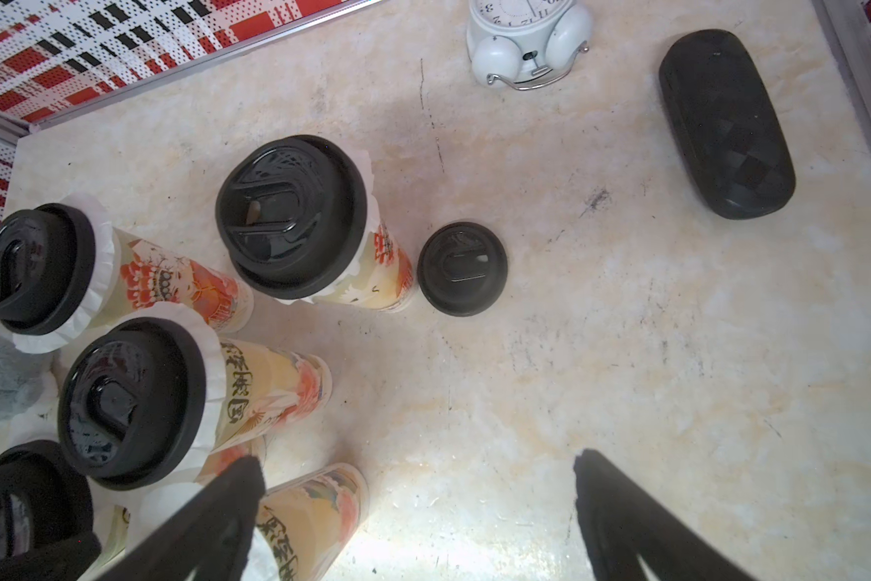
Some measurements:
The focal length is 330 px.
Q: Compared to the spare lid, which way vertically is the white alarm clock in the image, down or up?
A: up
Q: Relative to the gripper, is the spare lid on the right? (Y/N)
A: Y
Q: Tell me: right or left, which direction moves the gripper away from the white alarm clock?
A: left
